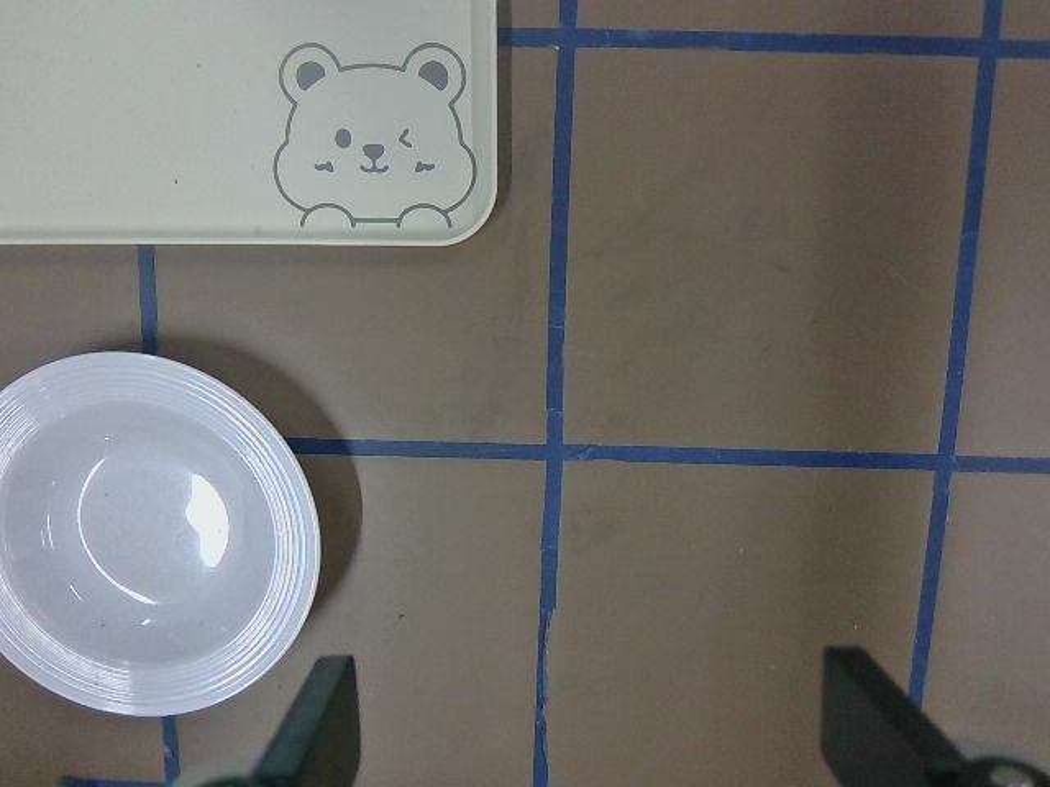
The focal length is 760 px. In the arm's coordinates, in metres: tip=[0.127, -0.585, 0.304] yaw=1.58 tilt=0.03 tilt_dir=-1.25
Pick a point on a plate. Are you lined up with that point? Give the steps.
Plate: at (161, 541)
Going straight down, the gripper lands at: (562, 438)
Offset right in the image ≈ -0.252 m
Offset up in the image ≈ -0.063 m
Image right, in the arm's axes = (cos(yaw), sin(yaw)) = (cos(1.58), sin(1.58)) = (-0.009, 1.000)
Image up, in the arm's axes = (-sin(yaw), cos(yaw)) = (-1.000, -0.009)
Move = offset right * image right + offset up * image up = -0.252 * (-0.009, 1.000) + (-0.063) * (-1.000, -0.009) = (0.065, -0.251) m
Target = tip + move = (0.127, -0.585) + (0.065, -0.251) = (0.192, -0.836) m
Length of the move = sqrt(0.065^2 + (-0.251)^2) = 0.259 m
Lined up (within 0.02 m)? 0.259 >= 0.02, so no
